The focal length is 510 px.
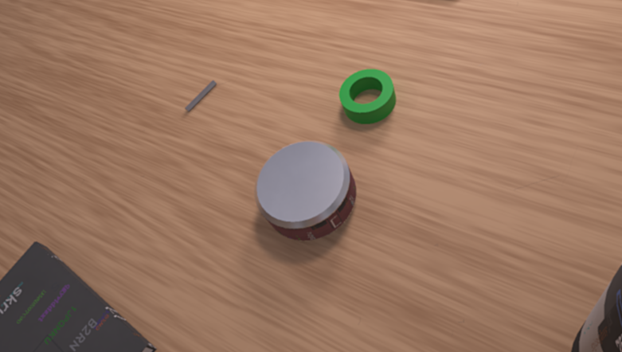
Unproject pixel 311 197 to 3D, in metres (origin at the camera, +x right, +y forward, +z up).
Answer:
(0.000, 0.414, -0.018)

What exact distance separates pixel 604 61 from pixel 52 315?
0.537m

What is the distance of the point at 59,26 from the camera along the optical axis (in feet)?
2.351

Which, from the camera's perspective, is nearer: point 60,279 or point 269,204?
point 269,204

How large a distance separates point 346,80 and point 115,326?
0.302 metres

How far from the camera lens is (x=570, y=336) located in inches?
13.48

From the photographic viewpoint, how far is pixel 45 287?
18.59 inches

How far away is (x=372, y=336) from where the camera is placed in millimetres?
380

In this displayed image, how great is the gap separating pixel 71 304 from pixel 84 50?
365 millimetres

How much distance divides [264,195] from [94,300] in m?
0.181

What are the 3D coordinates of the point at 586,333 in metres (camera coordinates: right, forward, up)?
(0.154, 0.282, -0.088)

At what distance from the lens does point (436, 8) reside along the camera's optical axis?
526mm

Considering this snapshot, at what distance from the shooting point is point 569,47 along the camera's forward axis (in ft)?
1.496

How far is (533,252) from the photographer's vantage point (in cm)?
37.6

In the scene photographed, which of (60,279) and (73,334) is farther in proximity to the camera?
(60,279)

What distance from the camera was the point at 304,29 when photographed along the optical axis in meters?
0.568

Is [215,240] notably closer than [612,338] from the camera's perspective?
No
